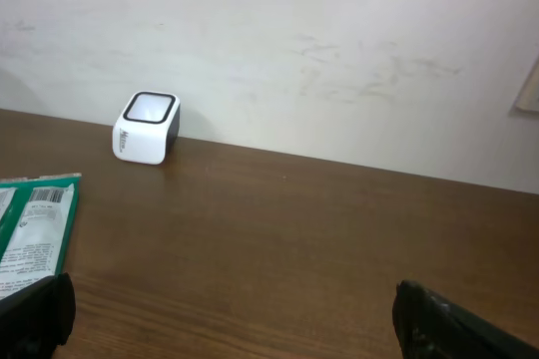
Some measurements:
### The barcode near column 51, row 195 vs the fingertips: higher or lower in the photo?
In the photo, the barcode near column 51, row 195 appears higher than the fingertips.

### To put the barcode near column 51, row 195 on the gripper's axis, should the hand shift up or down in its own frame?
Move down.

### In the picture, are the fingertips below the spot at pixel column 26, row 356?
No.

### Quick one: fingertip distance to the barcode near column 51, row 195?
About 377 millimetres from the barcode near column 51, row 195.

